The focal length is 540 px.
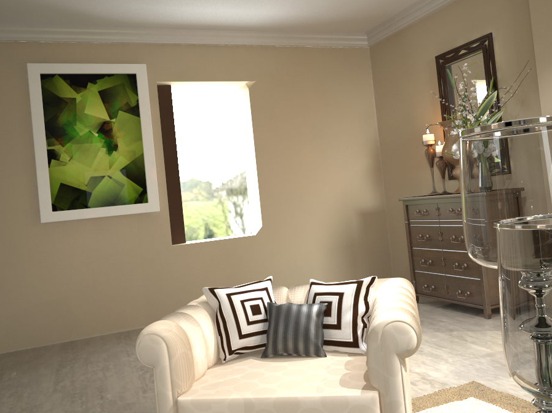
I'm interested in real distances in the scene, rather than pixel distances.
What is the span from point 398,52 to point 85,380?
141 inches

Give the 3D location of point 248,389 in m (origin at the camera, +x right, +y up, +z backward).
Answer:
(-0.08, -0.53, -1.61)

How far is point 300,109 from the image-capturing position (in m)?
4.88

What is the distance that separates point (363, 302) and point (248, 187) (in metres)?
3.16

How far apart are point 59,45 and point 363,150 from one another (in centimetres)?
276

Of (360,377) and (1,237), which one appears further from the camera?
(1,237)

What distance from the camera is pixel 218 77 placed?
460 cm

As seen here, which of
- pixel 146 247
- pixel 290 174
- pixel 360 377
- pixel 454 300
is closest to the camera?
pixel 360 377

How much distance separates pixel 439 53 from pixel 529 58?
90 centimetres

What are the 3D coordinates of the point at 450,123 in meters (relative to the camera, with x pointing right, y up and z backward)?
(1.24, 0.59, -3.84)

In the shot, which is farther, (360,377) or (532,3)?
(532,3)

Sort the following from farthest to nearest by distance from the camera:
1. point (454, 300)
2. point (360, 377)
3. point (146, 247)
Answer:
point (146, 247), point (454, 300), point (360, 377)

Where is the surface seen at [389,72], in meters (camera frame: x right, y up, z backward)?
(1.04, 1.22, -4.91)

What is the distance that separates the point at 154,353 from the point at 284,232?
3188 millimetres

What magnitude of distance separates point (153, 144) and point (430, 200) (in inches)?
85.3

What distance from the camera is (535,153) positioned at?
99 centimetres

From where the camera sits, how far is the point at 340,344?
184cm

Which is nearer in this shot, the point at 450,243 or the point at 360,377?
the point at 360,377

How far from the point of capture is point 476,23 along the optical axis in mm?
3882

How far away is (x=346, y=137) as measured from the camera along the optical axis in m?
5.05

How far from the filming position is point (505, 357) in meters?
0.89

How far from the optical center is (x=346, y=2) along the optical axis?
419cm

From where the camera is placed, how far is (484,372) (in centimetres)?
253
